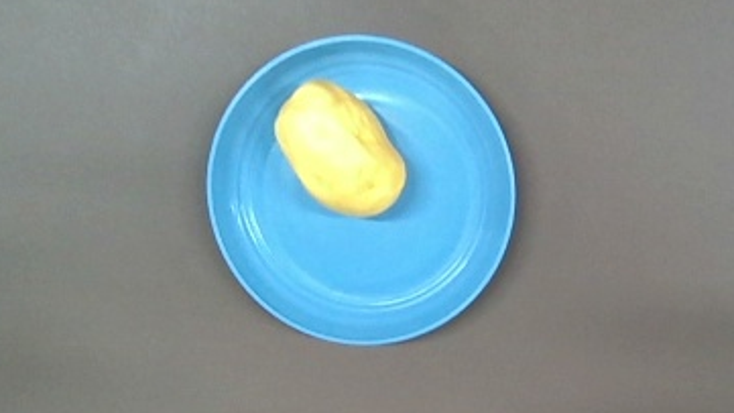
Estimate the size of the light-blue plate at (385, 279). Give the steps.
Physical size ≈ 20.1 cm
Edge pixels: (361, 35), (361, 344)
Size in pixels = 344 - 35 = 309 px
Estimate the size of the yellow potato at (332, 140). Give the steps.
Physical size ≈ 9.0 cm
Edge pixels: (298, 88), (381, 213)
Size in pixels = √((381 - 298)² + (213 - 88)²) = 150 px
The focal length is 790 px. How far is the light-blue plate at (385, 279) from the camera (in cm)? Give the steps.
Depth = focal length · physical size / size in pixels = 790 · 20.1 / 309 = 51.4 cm
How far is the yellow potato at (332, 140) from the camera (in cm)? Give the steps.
Depth = focal length · physical size / size in pixels = 790 · 9.0 / 150 = 47.4 cm
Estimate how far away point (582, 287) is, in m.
0.548
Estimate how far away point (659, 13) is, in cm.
50.9
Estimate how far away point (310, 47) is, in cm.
48.5
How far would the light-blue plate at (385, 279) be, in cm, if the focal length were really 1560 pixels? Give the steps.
Depth = focal length · physical size / size in pixels = 1560 · 20.1 / 309 = 101.5 cm
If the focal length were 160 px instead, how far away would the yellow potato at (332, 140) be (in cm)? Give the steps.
Depth = focal length · physical size / size in pixels = 160 · 9.0 / 150 = 9.6 cm
